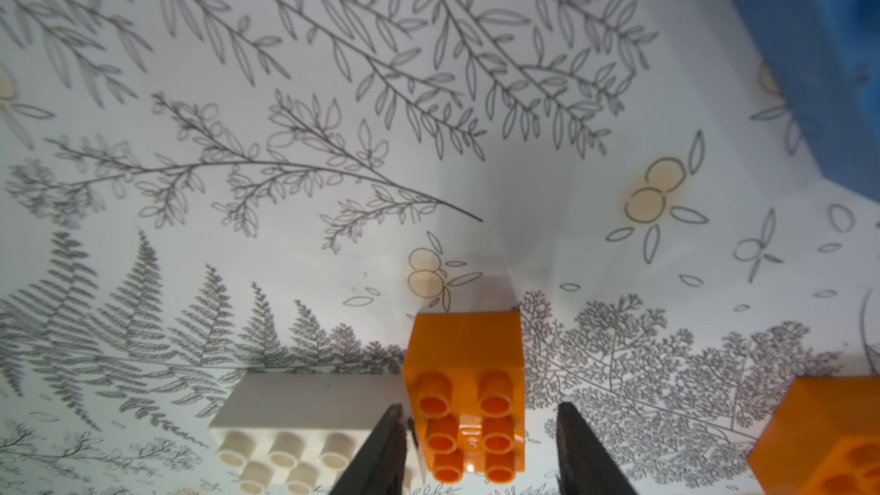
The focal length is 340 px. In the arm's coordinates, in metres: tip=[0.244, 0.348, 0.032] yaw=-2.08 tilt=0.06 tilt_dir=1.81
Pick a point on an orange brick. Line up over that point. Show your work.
Orange brick: at (466, 395)
Where the gripper would land: (478, 421)
Gap right in the image ≈ -0.003 m
Gap up in the image ≈ 0.012 m
Image right, in the arm's axes = (cos(yaw), sin(yaw)) = (cos(-2.08), sin(-2.08)) = (-0.487, -0.873)
Image up, in the arm's axes = (-sin(yaw), cos(yaw)) = (0.873, -0.487)
Move = gap right × image right + gap up × image up = -0.003 × (-0.487, -0.873) + 0.012 × (0.873, -0.487) = (0.012, -0.003) m
Target = tip + move = (0.244, 0.348) + (0.012, -0.003) = (0.256, 0.345) m
Distance to move = √(0.012² + (-0.003)²) = 0.012 m
Lined up already (within 0.02 m)? 0.012 < 0.02, so yes
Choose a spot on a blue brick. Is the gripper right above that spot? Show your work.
Blue brick: at (849, 58)
Where the gripper would land: (478, 421)
Gap right in the image ≈ 0.056 m
Gap up in the image ≈ 0.088 m
Image right, in the arm's axes = (cos(yaw), sin(yaw)) = (cos(-2.08), sin(-2.08)) = (-0.487, -0.873)
Image up, in the arm's axes = (-sin(yaw), cos(yaw)) = (0.873, -0.487)
Move = gap right × image right + gap up × image up = 0.056 × (-0.487, -0.873) + 0.088 × (0.873, -0.487) = (0.050, -0.092) m
Target = tip + move = (0.244, 0.348) + (0.050, -0.092) = (0.294, 0.256) m
Distance to move = √(0.050² + (-0.092)²) = 0.105 m
Lined up (within 0.02 m)? 0.105 ≥ 0.02, so no
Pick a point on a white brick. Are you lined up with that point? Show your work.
White brick: at (308, 421)
Where the gripper would land: (478, 421)
Gap right in the image ≈ -0.052 m
Gap up in the image ≈ -0.007 m
Image right, in the arm's axes = (cos(yaw), sin(yaw)) = (cos(-2.08), sin(-2.08)) = (-0.487, -0.873)
Image up, in the arm's axes = (-sin(yaw), cos(yaw)) = (0.873, -0.487)
Move = gap right × image right + gap up × image up = -0.052 × (-0.487, -0.873) + (-0.007) × (0.873, -0.487) = (0.019, 0.049) m
Target = tip + move = (0.244, 0.348) + (0.019, 0.049) = (0.263, 0.397) m
Distance to move = √(0.019² + 0.049²) = 0.053 m
Lined up (within 0.02 m)? 0.053 ≥ 0.02, so no
